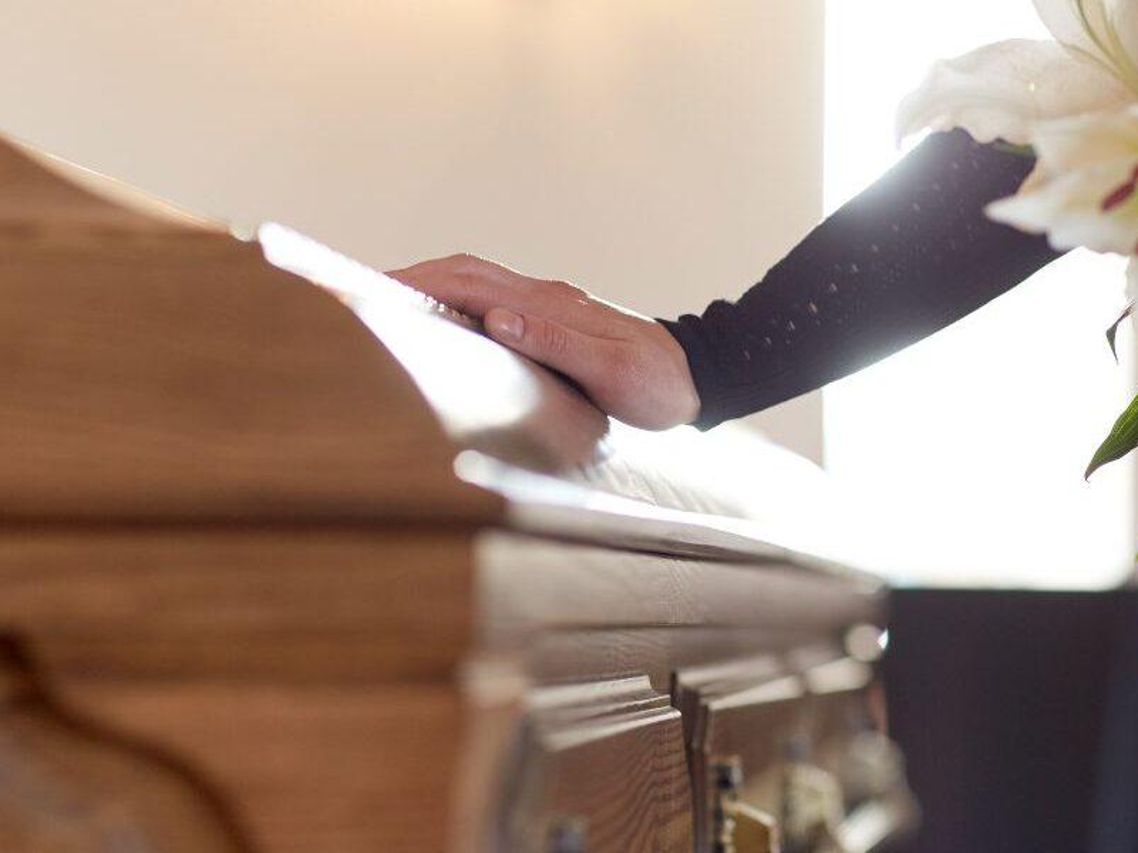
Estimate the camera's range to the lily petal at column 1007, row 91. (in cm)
113.4 cm
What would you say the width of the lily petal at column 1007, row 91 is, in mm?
47 mm
